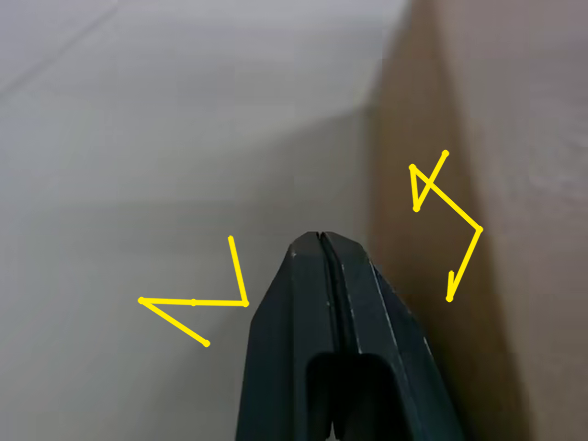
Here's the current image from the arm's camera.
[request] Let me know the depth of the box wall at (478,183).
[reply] 6.5 cm
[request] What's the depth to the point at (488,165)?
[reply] 6.6 cm
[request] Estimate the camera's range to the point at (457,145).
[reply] 7.2 cm
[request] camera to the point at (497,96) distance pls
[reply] 7.2 cm
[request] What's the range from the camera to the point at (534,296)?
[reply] 5.7 cm
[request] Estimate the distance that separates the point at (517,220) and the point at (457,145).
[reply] 1.9 cm
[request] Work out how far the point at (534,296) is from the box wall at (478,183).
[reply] 2.1 cm
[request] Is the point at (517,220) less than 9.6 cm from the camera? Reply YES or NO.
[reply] YES
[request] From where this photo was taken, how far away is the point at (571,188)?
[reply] 6.3 cm
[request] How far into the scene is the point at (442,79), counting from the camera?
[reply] 8.2 cm
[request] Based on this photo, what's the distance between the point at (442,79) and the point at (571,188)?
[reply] 3.6 cm
